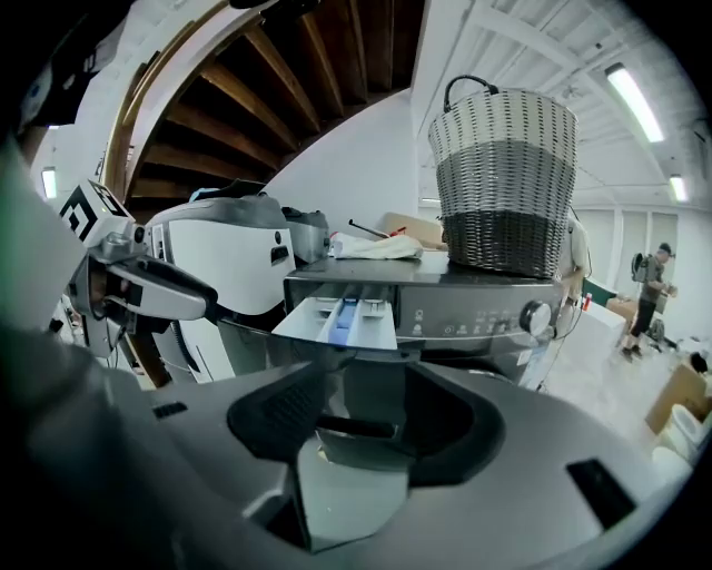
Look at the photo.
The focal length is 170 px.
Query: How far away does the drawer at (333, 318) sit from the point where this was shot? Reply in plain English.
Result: The image puts the drawer at (333, 318) at a depth of 9.8 inches.
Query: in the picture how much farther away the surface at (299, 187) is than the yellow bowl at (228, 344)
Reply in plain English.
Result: No yellow bowl in view, so I can't say.
